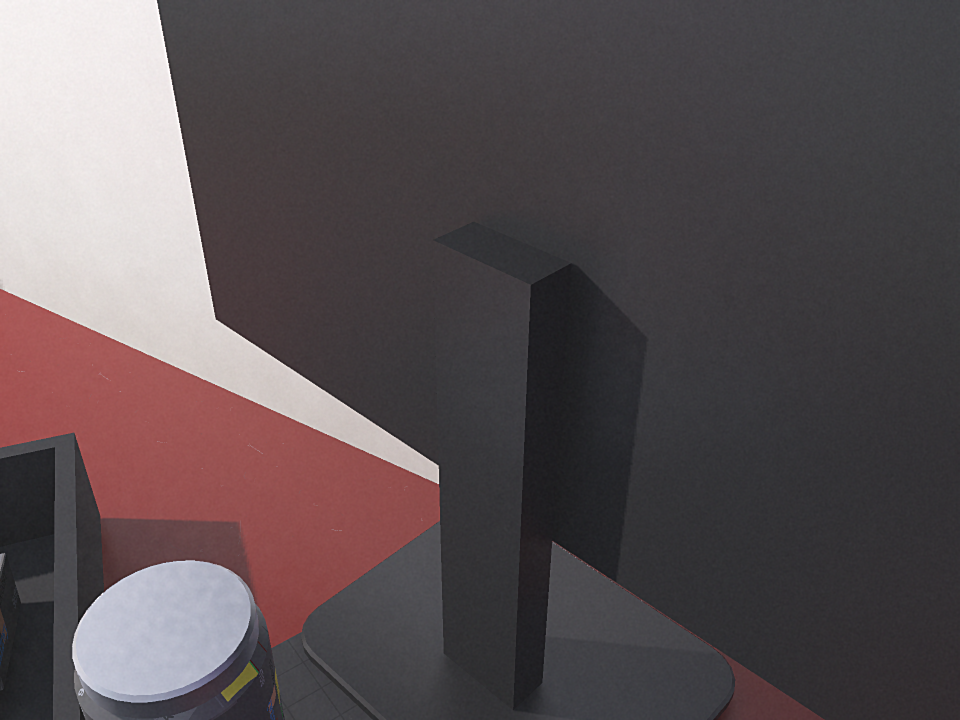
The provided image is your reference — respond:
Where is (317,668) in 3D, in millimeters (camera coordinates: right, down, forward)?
(-96, 182, 541)

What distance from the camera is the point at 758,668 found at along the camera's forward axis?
0.393 m

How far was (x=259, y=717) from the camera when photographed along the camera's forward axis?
41.9 cm

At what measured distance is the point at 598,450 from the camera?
0.408 m

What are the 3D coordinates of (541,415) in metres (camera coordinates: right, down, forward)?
(0.027, 0.024, 0.401)

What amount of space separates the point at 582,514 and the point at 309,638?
0.209 m

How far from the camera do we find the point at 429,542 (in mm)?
612

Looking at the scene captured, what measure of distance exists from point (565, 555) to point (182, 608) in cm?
26.9

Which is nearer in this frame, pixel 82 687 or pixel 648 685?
pixel 82 687

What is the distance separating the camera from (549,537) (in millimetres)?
454

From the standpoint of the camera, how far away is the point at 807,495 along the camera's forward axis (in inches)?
13.23

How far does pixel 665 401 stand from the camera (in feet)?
1.204

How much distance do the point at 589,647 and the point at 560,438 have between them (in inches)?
7.15

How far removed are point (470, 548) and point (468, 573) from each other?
0.064 feet

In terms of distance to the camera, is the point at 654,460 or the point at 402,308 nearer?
the point at 654,460

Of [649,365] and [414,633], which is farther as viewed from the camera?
[414,633]

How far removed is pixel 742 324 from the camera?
1.067 ft
